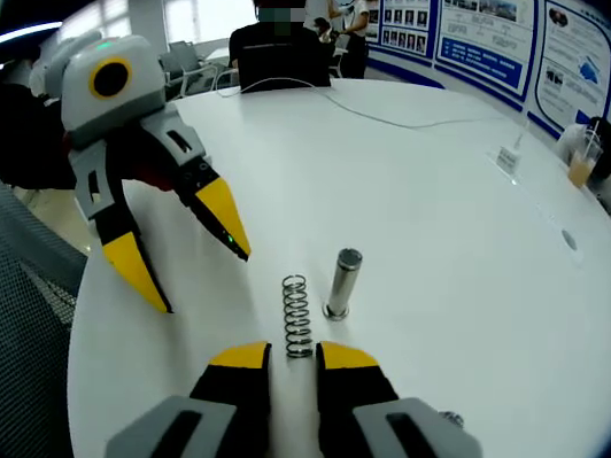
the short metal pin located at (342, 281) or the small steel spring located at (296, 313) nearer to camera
The short metal pin is nearer.
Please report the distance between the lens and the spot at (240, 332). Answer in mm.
Its depth is about 137 millimetres.
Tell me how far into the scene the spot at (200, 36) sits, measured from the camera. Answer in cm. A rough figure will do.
293 centimetres, roughly.
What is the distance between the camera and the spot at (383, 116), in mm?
Close to 394 millimetres.
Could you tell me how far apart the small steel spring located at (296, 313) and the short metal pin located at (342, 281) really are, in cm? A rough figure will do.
~5 centimetres
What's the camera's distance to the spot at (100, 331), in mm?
Close to 122 millimetres.
